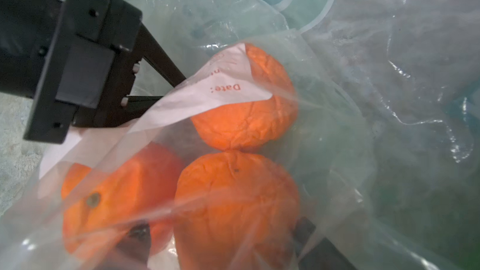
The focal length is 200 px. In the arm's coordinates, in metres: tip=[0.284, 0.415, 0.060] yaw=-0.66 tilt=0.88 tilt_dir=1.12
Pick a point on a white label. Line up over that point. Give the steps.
White label: pixel (222, 84)
Spot straight below the gripper: (236, 220)
Error right in the image ≈ 0.005 m (measured parallel to the ground, though from here the point appears left of the landing spot)
Error up in the image ≈ 0.065 m
Image right, in the arm's axes = (cos(yaw), sin(yaw)) = (cos(-0.66), sin(-0.66)) = (0.790, -0.613)
Image up, in the arm's axes = (-sin(yaw), cos(yaw)) = (0.613, 0.790)
Move = error right * image right + error up * image up = 0.005 * (0.790, -0.613) + 0.065 * (0.613, 0.790) = (0.044, 0.048) m
Goal = tip + move = (0.284, 0.415) + (0.044, 0.048) = (0.328, 0.463) m
Distance to move = sqrt(0.044^2 + 0.048^2) = 0.065 m
Lined up to begin with (within 0.02 m)? 0.065 >= 0.02, so no
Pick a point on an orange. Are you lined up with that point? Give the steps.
Orange: pixel (236, 126)
Spot straight below the gripper: (236, 220)
Error right in the image ≈ 0.011 m
Error up in the image ≈ 0.046 m
Image right, in the arm's axes = (cos(yaw), sin(yaw)) = (cos(-0.66), sin(-0.66)) = (0.790, -0.613)
Image up, in the arm's axes = (-sin(yaw), cos(yaw)) = (0.613, 0.790)
Move = error right * image right + error up * image up = 0.011 * (0.790, -0.613) + 0.046 * (0.613, 0.790) = (0.037, 0.030) m
Goal = tip + move = (0.284, 0.415) + (0.037, 0.030) = (0.321, 0.445) m
Distance to move = sqrt(0.037^2 + 0.030^2) = 0.048 m
Lined up (within 0.02 m)? 0.048 >= 0.02, so no
